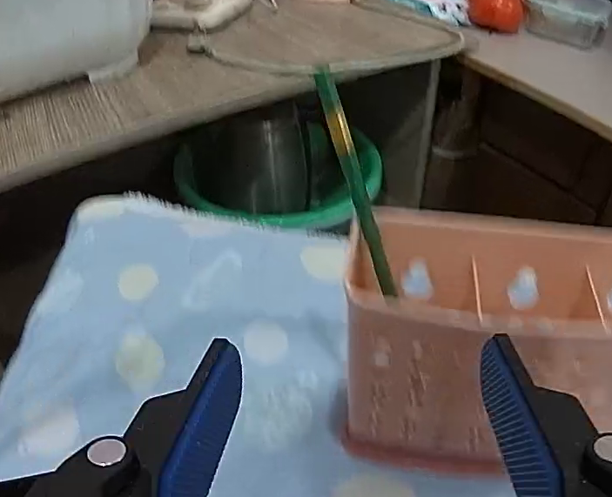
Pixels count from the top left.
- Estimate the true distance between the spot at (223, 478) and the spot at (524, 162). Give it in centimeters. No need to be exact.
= 75
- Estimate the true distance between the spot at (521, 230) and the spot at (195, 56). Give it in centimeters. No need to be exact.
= 51
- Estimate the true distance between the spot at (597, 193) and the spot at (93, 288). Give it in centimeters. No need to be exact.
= 72
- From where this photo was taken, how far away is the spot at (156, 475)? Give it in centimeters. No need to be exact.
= 8
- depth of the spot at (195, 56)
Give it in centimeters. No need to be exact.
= 64
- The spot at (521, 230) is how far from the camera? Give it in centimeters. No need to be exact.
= 25
